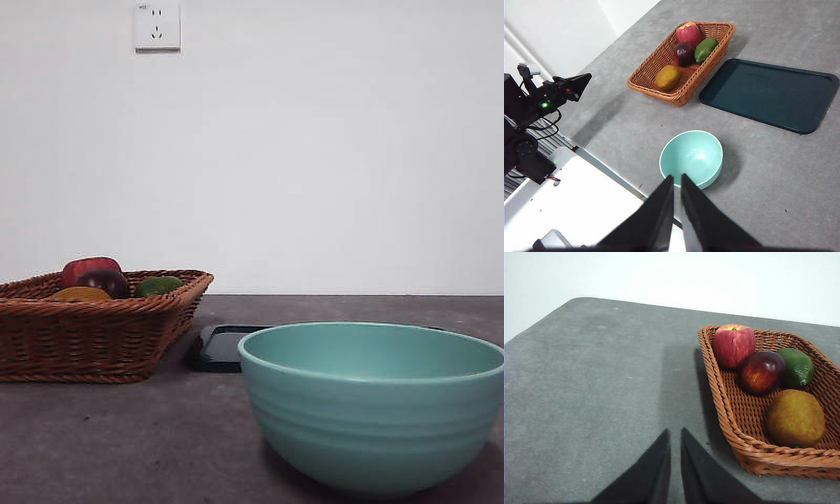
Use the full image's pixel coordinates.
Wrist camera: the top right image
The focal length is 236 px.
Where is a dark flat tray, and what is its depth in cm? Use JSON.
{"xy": [769, 94], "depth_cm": 51.9}
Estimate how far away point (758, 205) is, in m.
0.392
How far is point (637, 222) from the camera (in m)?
0.078
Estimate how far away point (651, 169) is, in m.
0.507
